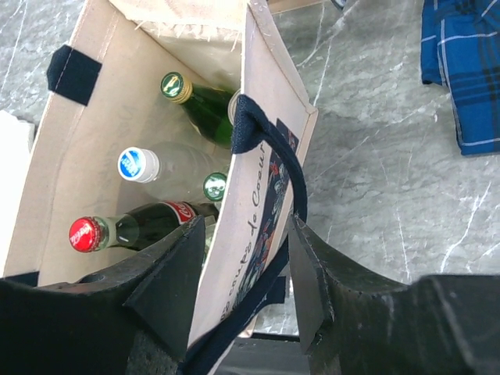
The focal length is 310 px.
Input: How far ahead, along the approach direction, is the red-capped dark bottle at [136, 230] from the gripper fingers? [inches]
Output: 2.5
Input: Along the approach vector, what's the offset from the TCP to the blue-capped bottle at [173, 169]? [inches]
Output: 4.8
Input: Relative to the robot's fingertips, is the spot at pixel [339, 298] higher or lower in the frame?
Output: Lower.
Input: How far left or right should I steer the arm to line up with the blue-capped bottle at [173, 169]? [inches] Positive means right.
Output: -3.0
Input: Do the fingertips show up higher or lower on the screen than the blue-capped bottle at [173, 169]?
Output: Lower.
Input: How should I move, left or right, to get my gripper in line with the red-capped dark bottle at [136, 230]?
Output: left
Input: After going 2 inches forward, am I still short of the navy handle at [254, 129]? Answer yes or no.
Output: Yes.
